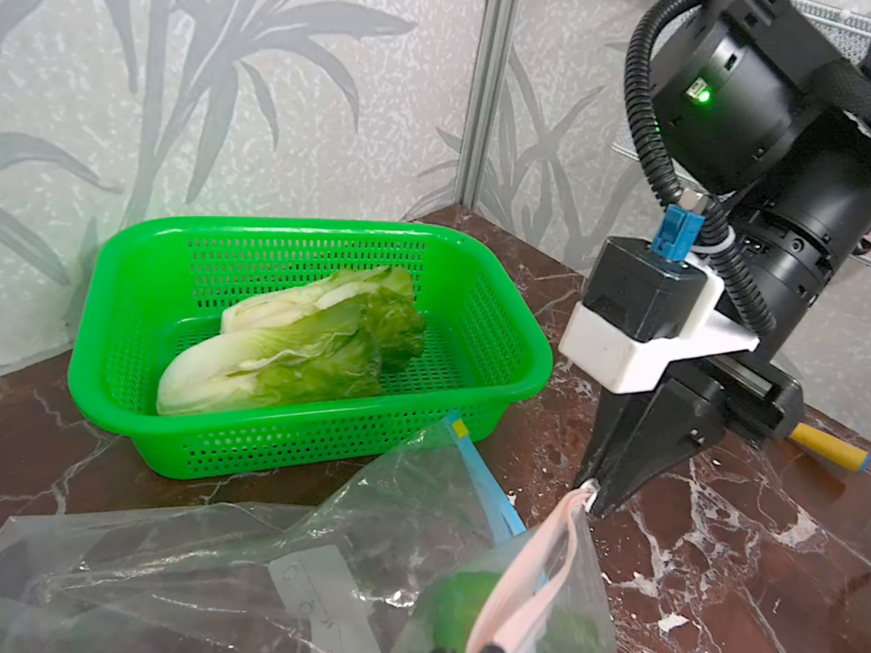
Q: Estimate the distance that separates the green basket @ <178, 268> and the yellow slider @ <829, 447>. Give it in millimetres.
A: 712 mm.
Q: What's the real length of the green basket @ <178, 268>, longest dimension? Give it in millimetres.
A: 380 mm.
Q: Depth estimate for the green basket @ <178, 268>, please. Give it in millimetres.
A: 558 mm.
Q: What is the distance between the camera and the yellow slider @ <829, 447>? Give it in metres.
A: 0.629 m.
